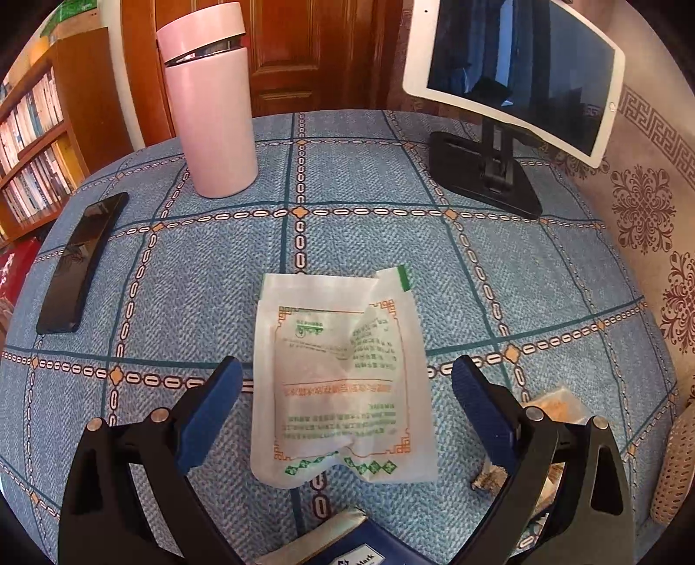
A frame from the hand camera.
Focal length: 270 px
I'd like to know how much farther the point at (147,282) is than the point at (520,397) from where the camera is.
2.8 centimeters
i need the depth for the point at (179,156)
A. 15.8 centimeters
B. 25.2 centimeters
B. 25.2 centimeters
is the point at (496,270) closer than 10 centimeters to the camera
A. Yes
B. No
B. No
Which is further into the scene, the point at (473,203) or the point at (383,466)?
A. the point at (473,203)
B. the point at (383,466)
A. the point at (473,203)
For this image, determine the depth of the point at (385,433).
A. 31.5 centimeters
B. 18.5 centimeters
C. 10.8 centimeters
C. 10.8 centimeters
Let me check the distance from the point at (473,203) to the point at (147,282).
A. 28.5 centimeters
B. 52.7 centimeters
C. 15.4 centimeters
A. 28.5 centimeters
